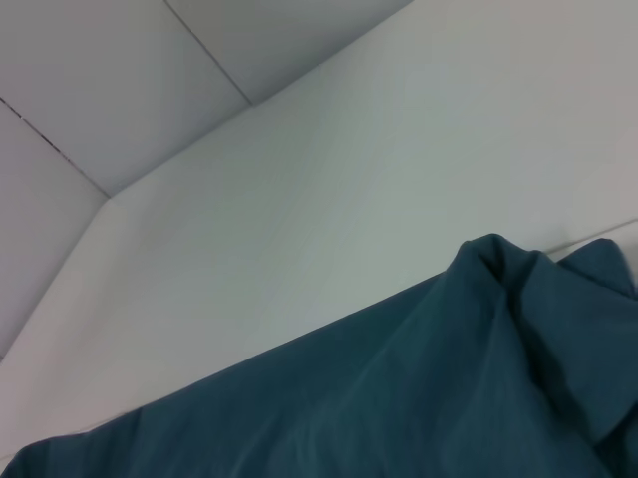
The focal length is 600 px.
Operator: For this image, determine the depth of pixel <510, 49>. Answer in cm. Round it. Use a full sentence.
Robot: From the viewpoint of this photo, pixel <510, 49> is 56 cm away.
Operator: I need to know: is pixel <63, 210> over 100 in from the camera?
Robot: No.
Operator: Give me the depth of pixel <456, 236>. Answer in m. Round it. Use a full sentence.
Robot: Pixel <456, 236> lies at roughly 0.42 m from the camera.
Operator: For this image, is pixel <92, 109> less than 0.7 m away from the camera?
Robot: No.
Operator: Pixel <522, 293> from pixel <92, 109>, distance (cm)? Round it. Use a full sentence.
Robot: The segment joining pixel <522, 293> and pixel <92, 109> has a length of 97 cm.
